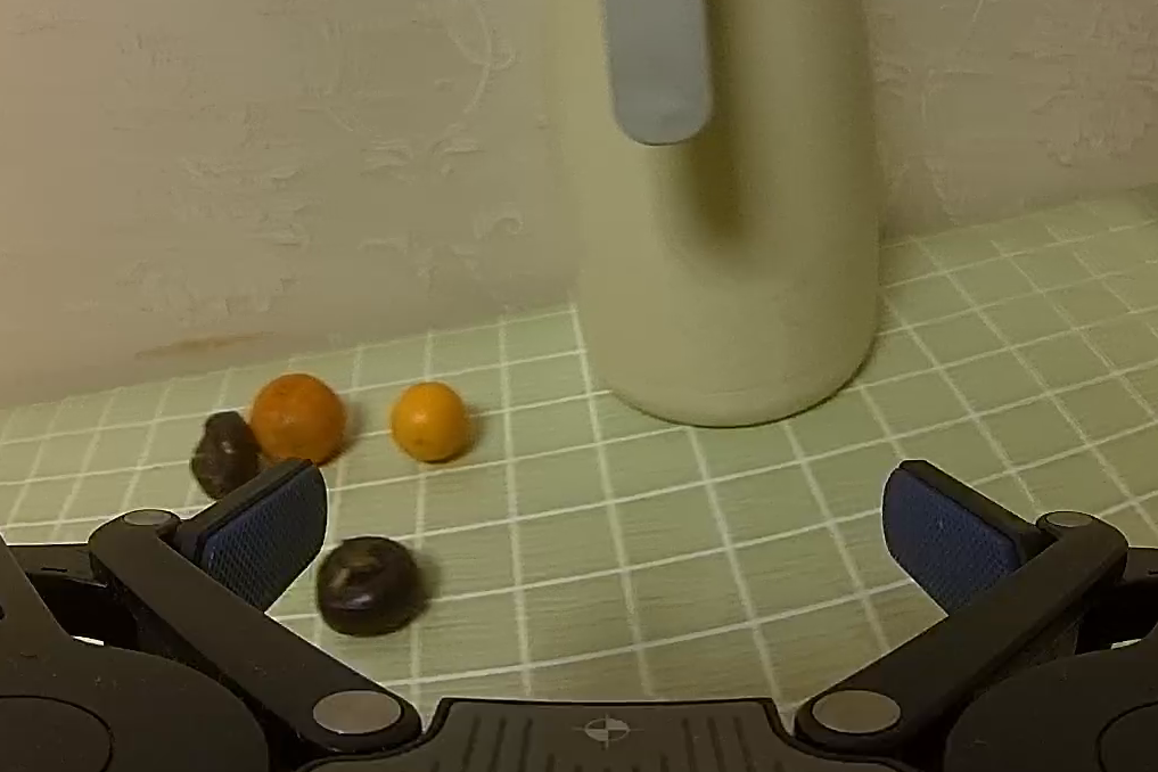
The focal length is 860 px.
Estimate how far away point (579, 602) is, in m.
0.282
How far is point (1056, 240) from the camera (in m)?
0.428
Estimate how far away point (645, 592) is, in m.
0.281
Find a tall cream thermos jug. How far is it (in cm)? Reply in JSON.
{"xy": [680, 222], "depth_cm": 29.9}
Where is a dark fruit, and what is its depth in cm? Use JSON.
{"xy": [370, 588], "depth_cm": 27.0}
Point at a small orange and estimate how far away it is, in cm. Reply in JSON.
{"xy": [295, 418], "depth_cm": 34.8}
